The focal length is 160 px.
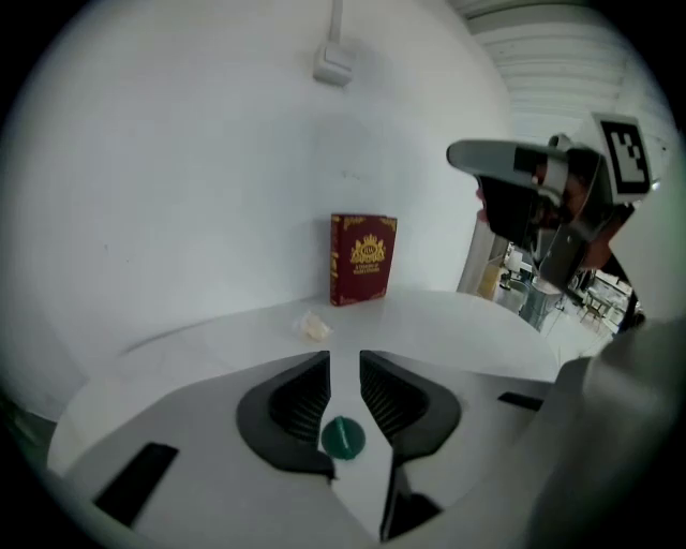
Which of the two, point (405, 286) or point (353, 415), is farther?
point (405, 286)

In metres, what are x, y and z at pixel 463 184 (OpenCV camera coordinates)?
(0.569, -0.425, 0.611)

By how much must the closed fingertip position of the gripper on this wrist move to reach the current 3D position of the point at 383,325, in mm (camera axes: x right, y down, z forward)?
(83, 66, 253)

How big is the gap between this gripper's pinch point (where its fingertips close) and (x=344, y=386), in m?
0.174

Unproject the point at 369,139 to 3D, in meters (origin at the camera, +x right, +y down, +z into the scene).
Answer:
(0.064, -0.342, 0.341)

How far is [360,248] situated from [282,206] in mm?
196

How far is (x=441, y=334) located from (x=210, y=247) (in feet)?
1.782

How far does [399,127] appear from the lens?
35.8 centimetres

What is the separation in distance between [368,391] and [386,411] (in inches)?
0.81

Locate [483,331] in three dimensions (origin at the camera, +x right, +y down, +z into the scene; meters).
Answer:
(0.369, 0.152, 0.336)

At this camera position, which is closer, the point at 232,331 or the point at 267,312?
the point at 232,331

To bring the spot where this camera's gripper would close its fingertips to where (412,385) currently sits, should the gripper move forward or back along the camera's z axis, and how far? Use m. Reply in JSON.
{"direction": "back", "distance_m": 0.051}

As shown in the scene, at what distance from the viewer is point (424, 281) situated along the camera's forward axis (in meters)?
0.719

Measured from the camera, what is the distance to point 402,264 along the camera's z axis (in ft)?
1.917

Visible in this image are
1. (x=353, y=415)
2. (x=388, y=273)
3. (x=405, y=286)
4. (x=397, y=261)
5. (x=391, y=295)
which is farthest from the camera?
(x=405, y=286)

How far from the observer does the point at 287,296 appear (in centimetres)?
40.7

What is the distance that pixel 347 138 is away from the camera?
0.318 m

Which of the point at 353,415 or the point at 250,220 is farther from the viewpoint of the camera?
the point at 250,220

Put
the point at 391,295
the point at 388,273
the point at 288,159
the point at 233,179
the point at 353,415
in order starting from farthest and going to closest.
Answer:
the point at 391,295 → the point at 388,273 → the point at 288,159 → the point at 233,179 → the point at 353,415

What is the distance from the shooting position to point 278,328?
1.078 ft

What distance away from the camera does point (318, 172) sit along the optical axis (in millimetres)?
324

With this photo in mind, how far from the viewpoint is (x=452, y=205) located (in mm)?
622

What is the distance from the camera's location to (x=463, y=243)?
808 mm

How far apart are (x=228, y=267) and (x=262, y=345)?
0.181 metres

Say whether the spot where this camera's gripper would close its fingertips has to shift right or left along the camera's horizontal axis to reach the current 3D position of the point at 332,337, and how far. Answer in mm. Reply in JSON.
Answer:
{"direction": "left", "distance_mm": 31}

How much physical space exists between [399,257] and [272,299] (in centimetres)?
43.3

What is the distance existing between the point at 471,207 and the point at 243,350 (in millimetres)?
1122
